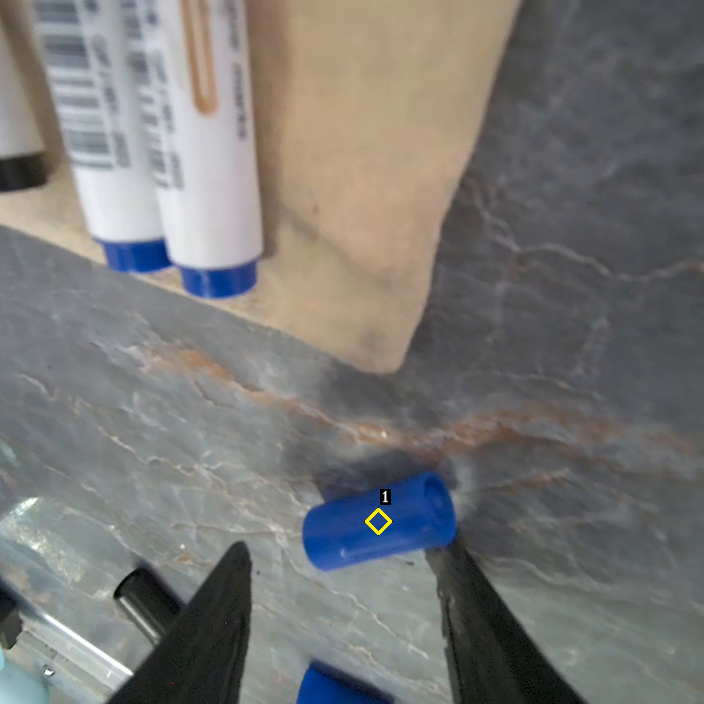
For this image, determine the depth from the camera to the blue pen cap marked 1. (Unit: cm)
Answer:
Approximately 8.3 centimeters.
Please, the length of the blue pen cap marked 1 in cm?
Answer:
Approximately 3.5 centimeters.
